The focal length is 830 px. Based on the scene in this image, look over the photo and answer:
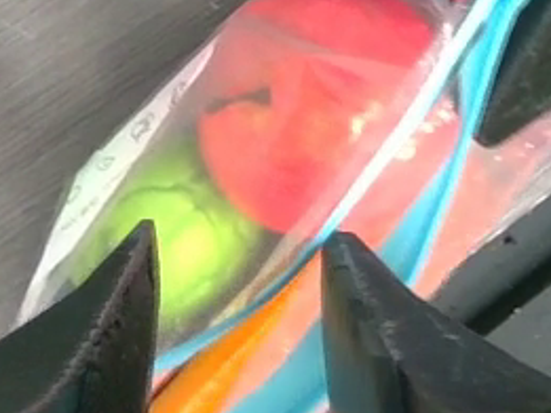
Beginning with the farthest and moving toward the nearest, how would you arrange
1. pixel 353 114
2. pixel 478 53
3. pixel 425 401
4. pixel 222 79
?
1. pixel 222 79
2. pixel 353 114
3. pixel 478 53
4. pixel 425 401

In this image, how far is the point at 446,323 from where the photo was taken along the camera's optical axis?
3.93 inches

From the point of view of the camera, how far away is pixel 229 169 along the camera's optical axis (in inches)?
9.58

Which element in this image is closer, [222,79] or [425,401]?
[425,401]

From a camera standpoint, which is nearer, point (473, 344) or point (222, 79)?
point (473, 344)

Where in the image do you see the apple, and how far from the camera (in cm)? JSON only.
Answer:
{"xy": [326, 87], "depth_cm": 22.4}

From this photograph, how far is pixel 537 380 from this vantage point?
0.273 feet

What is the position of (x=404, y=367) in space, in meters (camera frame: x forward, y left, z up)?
(0.086, -0.013, -0.016)

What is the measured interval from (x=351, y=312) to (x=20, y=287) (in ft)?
0.87

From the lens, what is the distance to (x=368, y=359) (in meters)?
0.10

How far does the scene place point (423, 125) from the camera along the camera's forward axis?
15.3 cm

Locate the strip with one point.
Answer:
[271, 352]

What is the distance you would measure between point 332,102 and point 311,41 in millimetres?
21

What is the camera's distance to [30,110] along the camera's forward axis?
341 millimetres

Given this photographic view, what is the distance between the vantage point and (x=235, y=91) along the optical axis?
0.796 feet

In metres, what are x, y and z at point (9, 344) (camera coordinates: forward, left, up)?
(0.092, 0.029, -0.015)

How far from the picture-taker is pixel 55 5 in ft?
1.10

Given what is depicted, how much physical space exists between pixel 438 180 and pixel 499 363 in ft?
0.23
